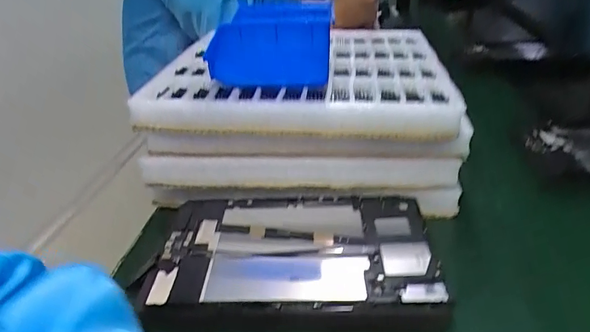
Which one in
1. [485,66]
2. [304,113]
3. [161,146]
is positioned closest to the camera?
[304,113]

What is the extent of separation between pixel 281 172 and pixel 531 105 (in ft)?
2.607

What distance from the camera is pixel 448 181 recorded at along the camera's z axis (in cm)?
45.1

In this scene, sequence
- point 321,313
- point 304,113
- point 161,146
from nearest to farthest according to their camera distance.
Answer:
point 321,313 < point 304,113 < point 161,146

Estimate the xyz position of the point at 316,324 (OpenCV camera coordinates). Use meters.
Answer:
(0.017, 0.120, 0.342)

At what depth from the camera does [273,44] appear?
49.2 centimetres

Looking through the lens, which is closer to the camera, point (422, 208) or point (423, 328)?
point (423, 328)

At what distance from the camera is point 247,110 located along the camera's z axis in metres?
0.445

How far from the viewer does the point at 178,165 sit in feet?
1.541

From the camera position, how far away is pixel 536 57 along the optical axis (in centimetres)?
92.2

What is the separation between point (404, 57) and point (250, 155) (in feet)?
0.793

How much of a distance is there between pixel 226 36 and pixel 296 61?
0.152 metres

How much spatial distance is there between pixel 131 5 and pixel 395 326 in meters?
0.932

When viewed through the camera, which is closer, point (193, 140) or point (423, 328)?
point (423, 328)

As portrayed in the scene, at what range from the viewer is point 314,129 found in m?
0.442

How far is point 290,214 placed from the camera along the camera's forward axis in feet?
1.536

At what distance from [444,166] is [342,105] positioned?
120 millimetres

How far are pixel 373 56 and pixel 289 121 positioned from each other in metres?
0.171

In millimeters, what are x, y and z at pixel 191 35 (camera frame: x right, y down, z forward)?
(-206, -259, 899)

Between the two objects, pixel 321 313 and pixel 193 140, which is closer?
pixel 321 313

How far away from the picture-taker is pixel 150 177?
48.6cm

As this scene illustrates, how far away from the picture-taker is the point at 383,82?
1.621 ft

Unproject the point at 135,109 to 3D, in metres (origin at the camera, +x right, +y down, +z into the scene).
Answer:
(-0.165, -0.058, 0.470)
